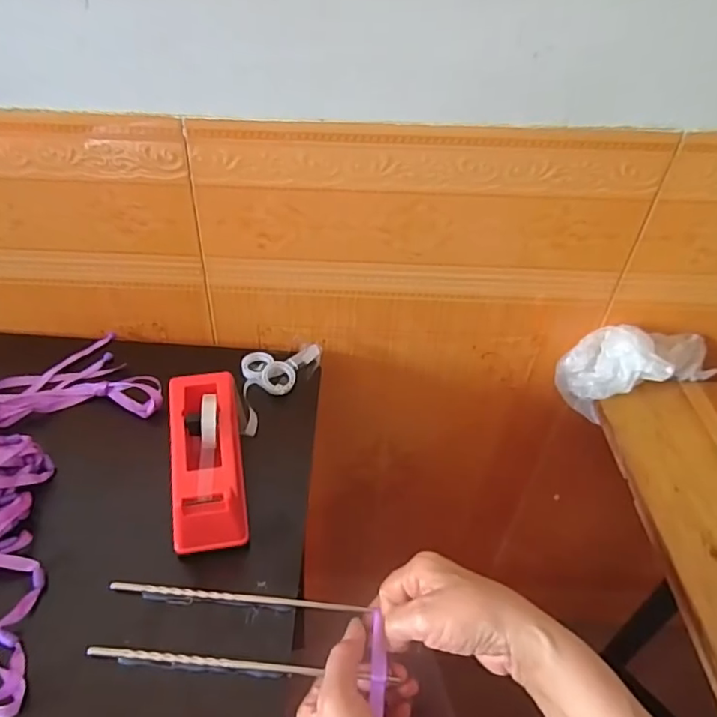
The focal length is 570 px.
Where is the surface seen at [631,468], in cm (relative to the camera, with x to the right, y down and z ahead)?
(27.3, 11.1, 59.1)

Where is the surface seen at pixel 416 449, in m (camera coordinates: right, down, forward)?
(0.085, 0.135, 0.849)

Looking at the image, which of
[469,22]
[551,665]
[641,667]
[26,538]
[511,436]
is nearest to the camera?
[551,665]

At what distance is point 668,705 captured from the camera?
94.6cm

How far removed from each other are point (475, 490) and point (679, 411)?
362 millimetres

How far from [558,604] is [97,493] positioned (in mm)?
813

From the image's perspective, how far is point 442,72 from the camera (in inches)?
20.76

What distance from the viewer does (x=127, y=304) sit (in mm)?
663

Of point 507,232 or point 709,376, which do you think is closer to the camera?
point 507,232

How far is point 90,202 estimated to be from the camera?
0.562 meters

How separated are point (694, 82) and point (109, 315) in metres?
0.646

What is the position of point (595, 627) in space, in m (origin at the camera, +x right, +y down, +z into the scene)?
(0.391, 0.447, 0.971)

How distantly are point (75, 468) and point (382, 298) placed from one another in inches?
14.49

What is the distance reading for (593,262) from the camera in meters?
0.620

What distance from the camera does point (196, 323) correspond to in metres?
0.670

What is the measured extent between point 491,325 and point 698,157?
25.2 cm

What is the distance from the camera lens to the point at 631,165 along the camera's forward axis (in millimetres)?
549

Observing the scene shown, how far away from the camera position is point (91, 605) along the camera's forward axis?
42.9 centimetres

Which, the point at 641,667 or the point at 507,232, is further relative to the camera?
the point at 641,667

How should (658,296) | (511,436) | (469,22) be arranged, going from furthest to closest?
1. (511,436)
2. (658,296)
3. (469,22)

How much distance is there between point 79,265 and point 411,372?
0.416 metres

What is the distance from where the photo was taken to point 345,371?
28.32 inches

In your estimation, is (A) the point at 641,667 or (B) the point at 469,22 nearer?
(B) the point at 469,22
